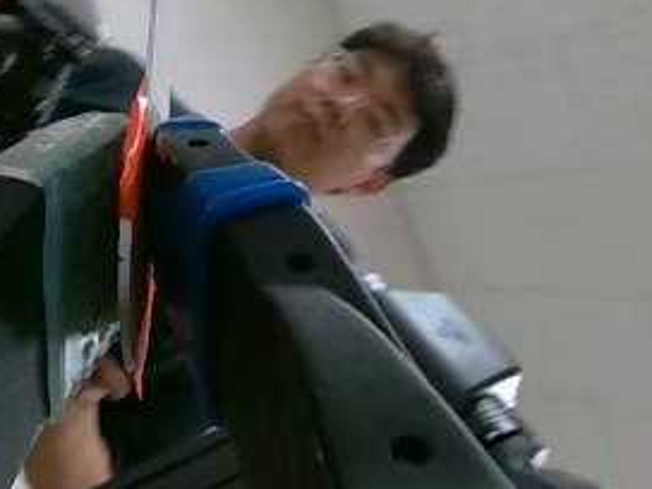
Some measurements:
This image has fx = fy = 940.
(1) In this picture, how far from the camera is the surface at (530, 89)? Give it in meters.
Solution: The z-distance from the camera to the surface at (530, 89) is 2.08 metres.
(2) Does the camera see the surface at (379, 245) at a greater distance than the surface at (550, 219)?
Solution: Yes
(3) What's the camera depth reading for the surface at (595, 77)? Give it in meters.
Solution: The surface at (595, 77) lies at roughly 1.93 metres from the camera.
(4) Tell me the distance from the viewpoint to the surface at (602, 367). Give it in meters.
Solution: The surface at (602, 367) lies at roughly 2.27 metres from the camera.
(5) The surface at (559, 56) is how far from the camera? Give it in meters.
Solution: Relative to the camera, the surface at (559, 56) sits at a depth of 1.98 metres.
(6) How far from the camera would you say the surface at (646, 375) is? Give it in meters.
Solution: The surface at (646, 375) is at a depth of 2.17 metres.
